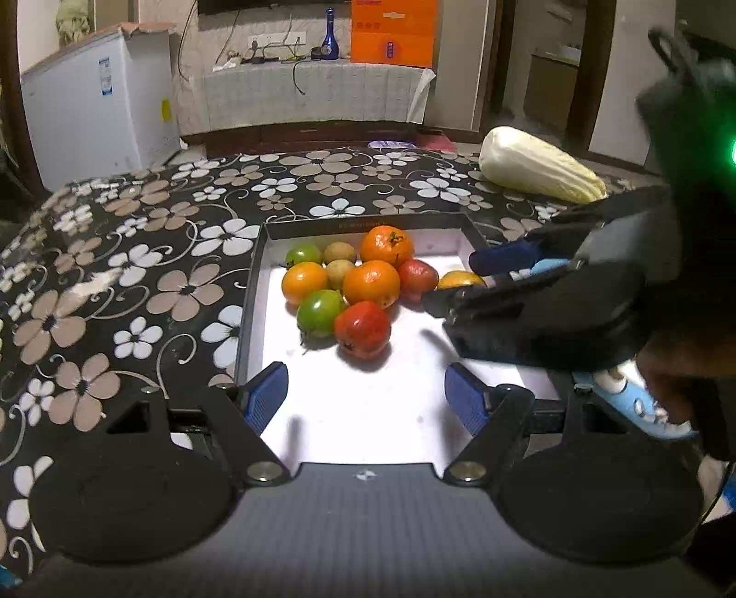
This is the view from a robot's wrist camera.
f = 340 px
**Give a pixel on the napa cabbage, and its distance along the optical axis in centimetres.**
538,166, 39 centimetres

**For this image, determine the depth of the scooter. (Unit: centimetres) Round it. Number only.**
no scooter in this image

